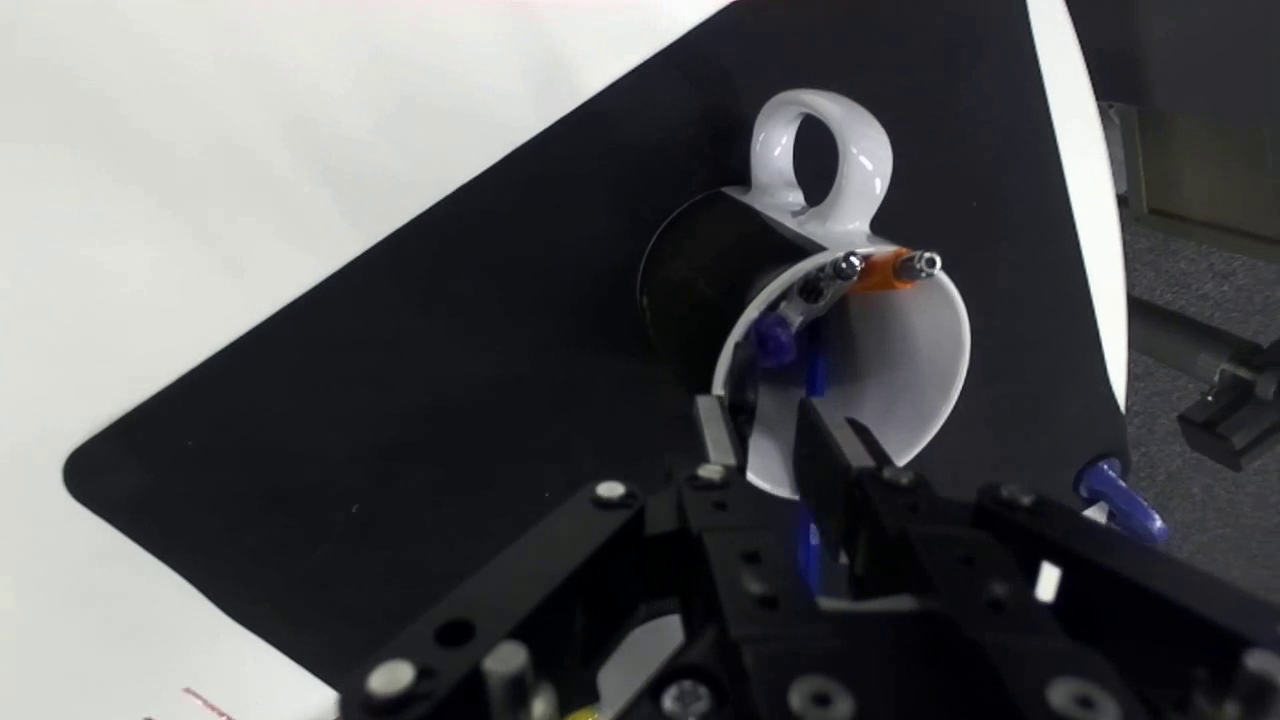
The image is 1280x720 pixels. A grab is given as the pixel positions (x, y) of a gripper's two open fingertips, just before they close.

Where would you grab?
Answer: [[732, 396], [908, 220]]

